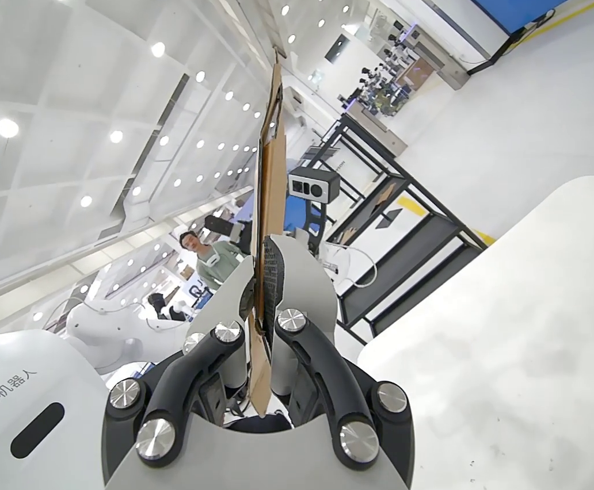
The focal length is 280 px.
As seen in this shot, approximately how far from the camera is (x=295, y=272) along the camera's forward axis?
106 millimetres

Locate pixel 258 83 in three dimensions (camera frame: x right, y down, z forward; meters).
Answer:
(-0.869, -3.453, 5.800)

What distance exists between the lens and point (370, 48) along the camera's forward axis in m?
5.381

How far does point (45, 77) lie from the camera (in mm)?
2633

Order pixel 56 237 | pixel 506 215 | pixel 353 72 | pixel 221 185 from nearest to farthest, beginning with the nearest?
pixel 506 215 < pixel 56 237 < pixel 353 72 < pixel 221 185

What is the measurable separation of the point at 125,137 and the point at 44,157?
118.6cm

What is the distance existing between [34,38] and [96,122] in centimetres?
125.4

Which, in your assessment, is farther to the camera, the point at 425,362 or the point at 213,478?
the point at 425,362

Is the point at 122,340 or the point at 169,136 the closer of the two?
the point at 122,340

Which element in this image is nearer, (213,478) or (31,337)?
(213,478)

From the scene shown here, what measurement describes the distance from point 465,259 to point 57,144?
178.80 inches

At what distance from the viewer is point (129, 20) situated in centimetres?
305.2

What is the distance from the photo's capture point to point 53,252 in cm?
414.8

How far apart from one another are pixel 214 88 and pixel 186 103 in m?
0.684

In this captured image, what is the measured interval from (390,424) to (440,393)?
1.625 ft

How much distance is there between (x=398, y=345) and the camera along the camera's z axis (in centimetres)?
63.1

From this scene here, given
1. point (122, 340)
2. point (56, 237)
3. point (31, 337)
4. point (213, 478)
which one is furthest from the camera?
point (56, 237)

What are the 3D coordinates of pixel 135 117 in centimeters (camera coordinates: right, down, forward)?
(-251.0, -197.0, 399.6)

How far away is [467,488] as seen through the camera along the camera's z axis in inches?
13.00

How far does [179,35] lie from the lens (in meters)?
3.766

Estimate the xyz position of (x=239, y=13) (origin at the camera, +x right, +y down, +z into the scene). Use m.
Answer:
(-0.914, -3.619, 4.127)

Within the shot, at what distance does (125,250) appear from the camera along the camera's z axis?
4.988 metres

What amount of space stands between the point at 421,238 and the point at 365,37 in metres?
5.691
